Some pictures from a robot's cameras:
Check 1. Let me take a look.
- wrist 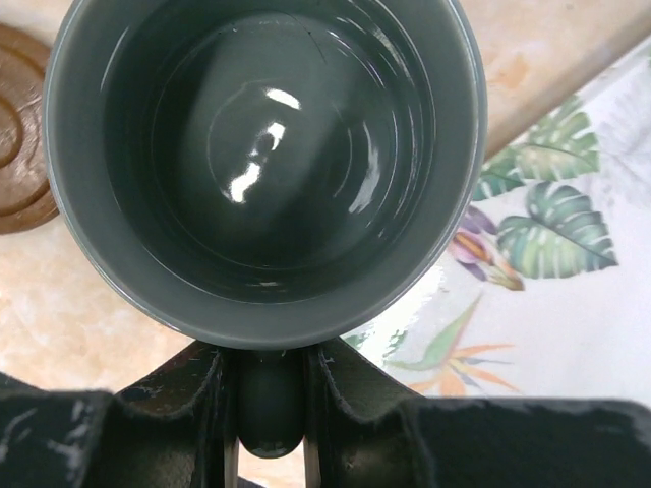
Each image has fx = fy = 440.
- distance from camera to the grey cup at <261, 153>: 13.0 cm.
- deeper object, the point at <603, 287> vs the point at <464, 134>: The point at <603, 287>.
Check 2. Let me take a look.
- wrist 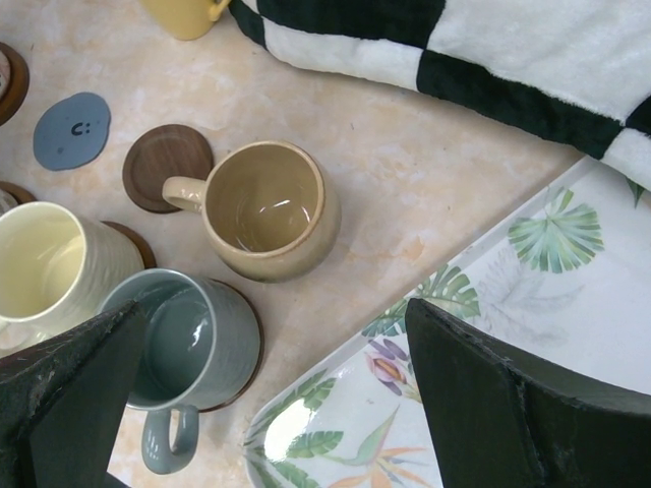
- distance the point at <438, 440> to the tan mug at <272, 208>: 27.3 cm.
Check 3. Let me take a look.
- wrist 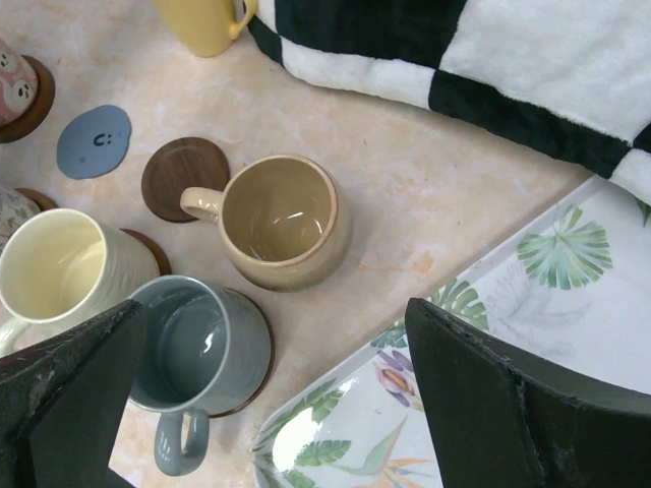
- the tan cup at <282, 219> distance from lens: 38.1 cm.
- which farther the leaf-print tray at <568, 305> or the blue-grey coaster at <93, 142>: The blue-grey coaster.
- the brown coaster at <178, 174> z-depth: 41.9 cm.
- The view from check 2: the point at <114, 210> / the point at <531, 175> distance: 37.3 cm.
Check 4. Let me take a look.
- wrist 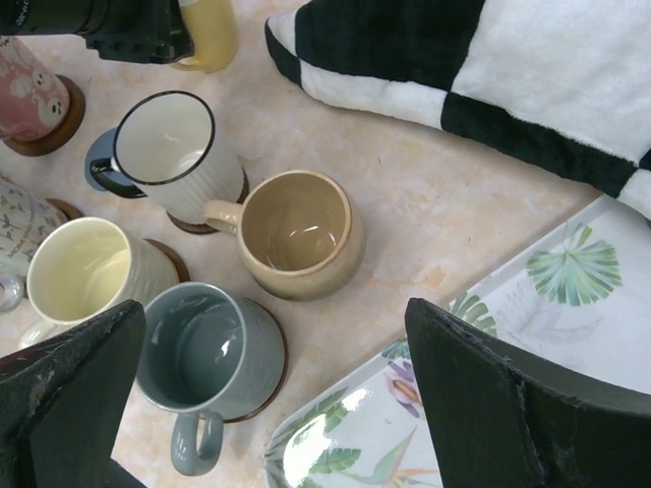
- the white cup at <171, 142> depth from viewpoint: 39.2 cm.
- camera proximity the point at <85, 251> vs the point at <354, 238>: The point at <354, 238>.
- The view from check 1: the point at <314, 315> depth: 9.9 cm.
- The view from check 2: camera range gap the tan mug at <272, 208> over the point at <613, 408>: 30.5 cm.
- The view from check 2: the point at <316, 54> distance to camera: 38.0 cm.
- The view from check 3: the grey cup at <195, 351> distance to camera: 36.4 cm.
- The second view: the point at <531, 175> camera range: 38.2 cm.
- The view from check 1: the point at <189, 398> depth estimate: 6.9 cm.
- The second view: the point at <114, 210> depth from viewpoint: 40.1 cm.
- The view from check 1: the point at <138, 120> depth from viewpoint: 11.0 cm.
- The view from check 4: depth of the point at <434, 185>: 42.0 cm.
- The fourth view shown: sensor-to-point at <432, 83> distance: 37.6 cm.
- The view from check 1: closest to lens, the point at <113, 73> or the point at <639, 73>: The point at <113, 73>.
